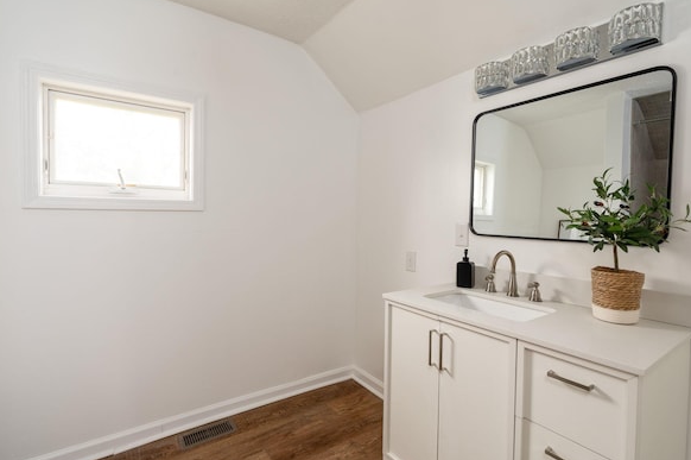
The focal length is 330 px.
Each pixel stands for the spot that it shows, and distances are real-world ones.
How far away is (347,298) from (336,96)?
1.59 meters

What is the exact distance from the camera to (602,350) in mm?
932

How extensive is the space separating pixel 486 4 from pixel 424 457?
6.70 ft

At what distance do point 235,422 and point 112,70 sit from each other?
2.15 m

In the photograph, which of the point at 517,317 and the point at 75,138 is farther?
the point at 75,138

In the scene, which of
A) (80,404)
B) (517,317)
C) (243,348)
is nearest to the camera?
(517,317)

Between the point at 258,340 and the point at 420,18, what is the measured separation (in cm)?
219

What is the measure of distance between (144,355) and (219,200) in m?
1.00

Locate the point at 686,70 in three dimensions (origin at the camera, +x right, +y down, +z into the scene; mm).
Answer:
(1155, -538, 1132)

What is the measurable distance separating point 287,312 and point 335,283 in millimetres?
438

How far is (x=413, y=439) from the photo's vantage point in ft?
4.83

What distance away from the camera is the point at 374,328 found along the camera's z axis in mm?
2505

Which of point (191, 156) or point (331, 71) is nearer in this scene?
point (191, 156)

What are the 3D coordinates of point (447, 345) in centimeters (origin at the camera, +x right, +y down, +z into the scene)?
(41, 46, 133)

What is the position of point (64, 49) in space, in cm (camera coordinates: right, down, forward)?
(-140, -90, 166)

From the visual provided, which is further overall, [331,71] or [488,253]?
[331,71]

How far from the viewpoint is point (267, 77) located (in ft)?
7.40

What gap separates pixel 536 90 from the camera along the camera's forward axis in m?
1.57

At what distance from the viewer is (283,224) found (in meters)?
2.35

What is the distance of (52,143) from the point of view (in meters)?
1.74

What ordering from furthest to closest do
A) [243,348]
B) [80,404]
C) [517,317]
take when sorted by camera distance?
[243,348] → [80,404] → [517,317]

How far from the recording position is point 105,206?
69.5 inches

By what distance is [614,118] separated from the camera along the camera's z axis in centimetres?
131
